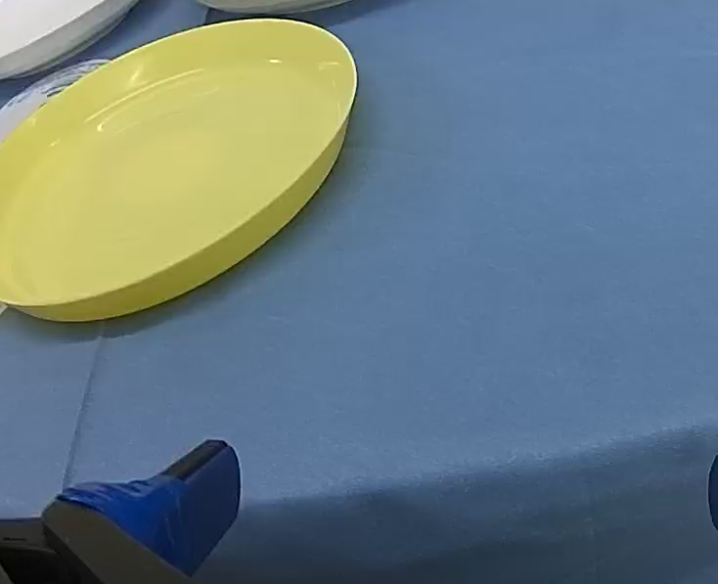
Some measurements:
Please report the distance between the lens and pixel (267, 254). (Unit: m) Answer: roughly 0.244 m
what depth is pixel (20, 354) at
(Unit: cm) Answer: roughly 24.3 cm
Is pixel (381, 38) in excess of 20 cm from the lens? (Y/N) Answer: Y
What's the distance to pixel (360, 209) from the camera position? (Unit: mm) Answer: roughly 247 mm
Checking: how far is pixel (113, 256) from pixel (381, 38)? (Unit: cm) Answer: roughly 16.3 cm
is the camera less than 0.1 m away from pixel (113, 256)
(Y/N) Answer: N
